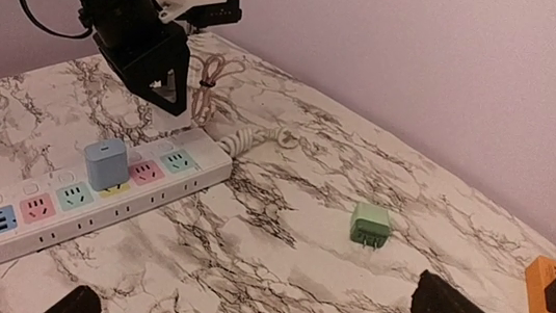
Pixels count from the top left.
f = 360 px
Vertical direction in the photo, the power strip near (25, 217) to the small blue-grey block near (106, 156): up.
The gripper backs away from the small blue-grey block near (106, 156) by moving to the right.
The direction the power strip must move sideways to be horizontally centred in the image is right.
